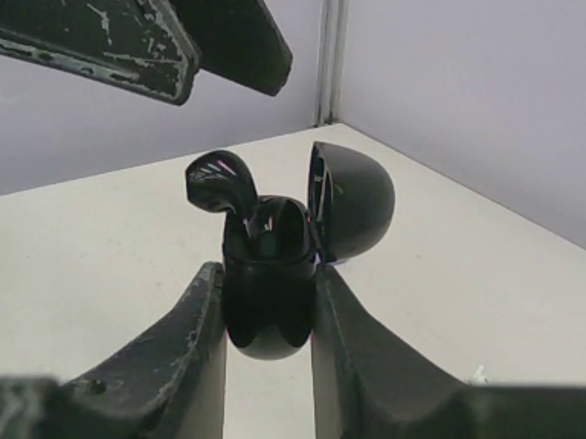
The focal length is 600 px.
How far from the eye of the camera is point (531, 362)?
1.666 feet

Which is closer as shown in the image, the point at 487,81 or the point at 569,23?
the point at 569,23

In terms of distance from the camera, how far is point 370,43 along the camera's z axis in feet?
2.971

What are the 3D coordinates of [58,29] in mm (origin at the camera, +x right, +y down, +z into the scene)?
(-54, -43, 133)

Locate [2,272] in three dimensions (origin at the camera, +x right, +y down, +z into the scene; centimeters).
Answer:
(-28.2, 5.1, 56.7)

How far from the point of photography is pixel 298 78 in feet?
3.215

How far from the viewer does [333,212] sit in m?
0.124

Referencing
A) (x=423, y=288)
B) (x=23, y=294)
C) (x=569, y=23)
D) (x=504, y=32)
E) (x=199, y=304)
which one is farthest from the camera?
(x=504, y=32)

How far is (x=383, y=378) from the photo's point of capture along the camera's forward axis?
0.081 m

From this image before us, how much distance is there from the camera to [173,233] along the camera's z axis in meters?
0.646

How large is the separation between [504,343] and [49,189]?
0.538m

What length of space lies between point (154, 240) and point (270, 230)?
1.745 ft

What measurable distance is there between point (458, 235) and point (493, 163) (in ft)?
0.482

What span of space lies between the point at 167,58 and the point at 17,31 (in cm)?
3.7

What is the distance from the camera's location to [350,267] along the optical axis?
612 mm

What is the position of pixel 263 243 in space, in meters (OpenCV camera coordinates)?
(-0.006, 0.005, 0.122)

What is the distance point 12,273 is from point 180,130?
0.393 metres

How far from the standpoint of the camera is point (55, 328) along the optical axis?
1.654ft

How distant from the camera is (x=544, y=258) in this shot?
2.132ft

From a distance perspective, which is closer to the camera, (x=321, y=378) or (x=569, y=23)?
(x=321, y=378)

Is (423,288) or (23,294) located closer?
(23,294)

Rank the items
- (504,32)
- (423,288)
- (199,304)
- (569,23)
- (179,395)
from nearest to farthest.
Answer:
1. (179,395)
2. (199,304)
3. (423,288)
4. (569,23)
5. (504,32)

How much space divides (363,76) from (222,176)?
0.844 metres
